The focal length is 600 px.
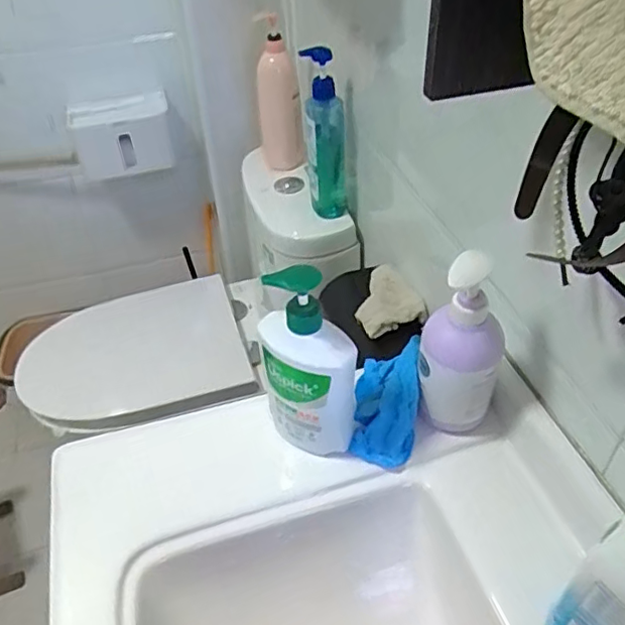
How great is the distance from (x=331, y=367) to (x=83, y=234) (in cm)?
122.4

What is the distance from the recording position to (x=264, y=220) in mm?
1149

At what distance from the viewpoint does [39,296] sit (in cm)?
166.3

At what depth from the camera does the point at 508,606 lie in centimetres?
56.3

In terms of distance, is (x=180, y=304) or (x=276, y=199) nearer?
(x=276, y=199)

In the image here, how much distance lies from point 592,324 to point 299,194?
70.4 centimetres

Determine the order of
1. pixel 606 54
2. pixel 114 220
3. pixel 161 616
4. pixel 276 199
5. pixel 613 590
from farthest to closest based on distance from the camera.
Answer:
pixel 114 220
pixel 276 199
pixel 161 616
pixel 613 590
pixel 606 54

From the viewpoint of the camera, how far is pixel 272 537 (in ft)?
1.86

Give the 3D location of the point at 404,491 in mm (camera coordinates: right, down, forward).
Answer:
(91, 176, 587)

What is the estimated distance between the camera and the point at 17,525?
4.589 ft

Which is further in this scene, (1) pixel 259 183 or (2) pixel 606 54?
(1) pixel 259 183

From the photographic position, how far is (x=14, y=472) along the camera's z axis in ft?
4.86

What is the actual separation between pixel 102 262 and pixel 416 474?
50.22 inches

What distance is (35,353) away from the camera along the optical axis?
1350 millimetres

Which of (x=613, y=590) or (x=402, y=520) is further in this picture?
(x=402, y=520)

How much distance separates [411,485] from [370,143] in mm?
649

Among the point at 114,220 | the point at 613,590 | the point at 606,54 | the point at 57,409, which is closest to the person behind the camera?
the point at 606,54

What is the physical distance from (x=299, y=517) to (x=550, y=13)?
461mm

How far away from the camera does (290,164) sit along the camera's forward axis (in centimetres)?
116.9

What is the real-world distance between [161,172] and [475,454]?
3.616ft

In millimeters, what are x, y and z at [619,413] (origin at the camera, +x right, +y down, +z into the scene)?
(252, 83, 491)

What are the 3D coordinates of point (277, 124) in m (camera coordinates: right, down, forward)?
(-0.068, -0.365, 1.161)

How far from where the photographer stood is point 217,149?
4.657 ft
